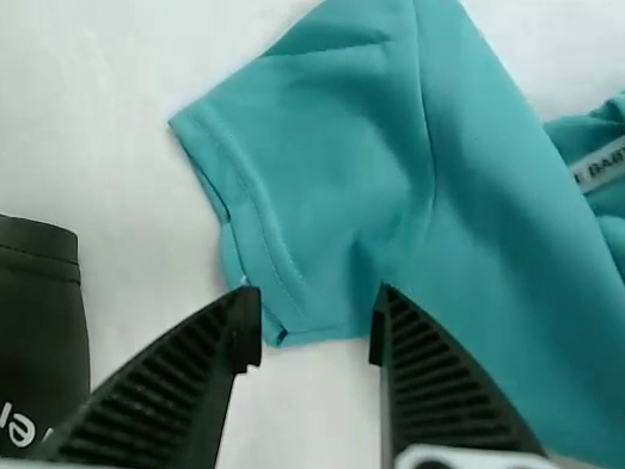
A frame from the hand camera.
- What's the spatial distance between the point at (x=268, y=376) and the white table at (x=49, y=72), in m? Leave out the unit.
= 0.152
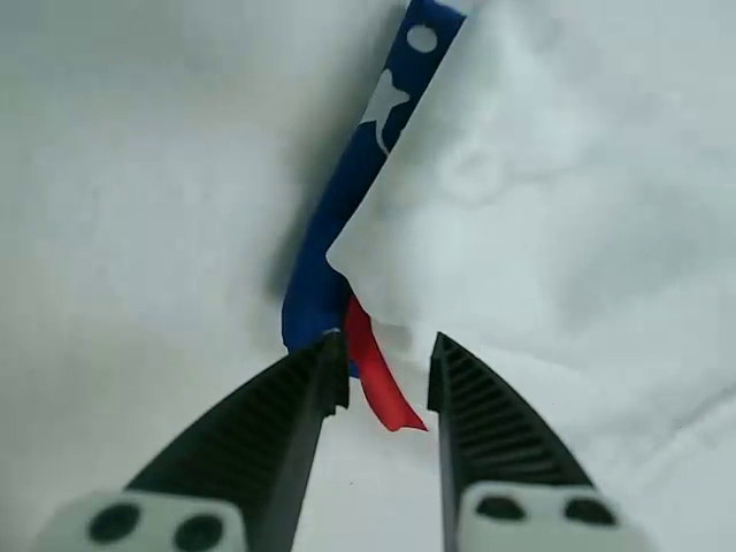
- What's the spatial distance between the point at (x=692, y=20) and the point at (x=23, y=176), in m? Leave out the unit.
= 0.279
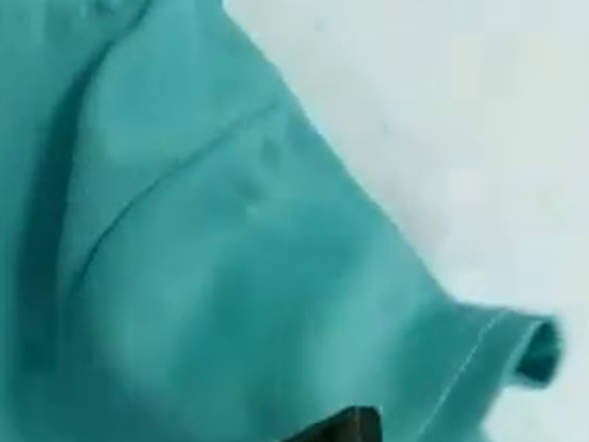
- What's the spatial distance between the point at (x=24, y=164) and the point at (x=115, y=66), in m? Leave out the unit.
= 0.028
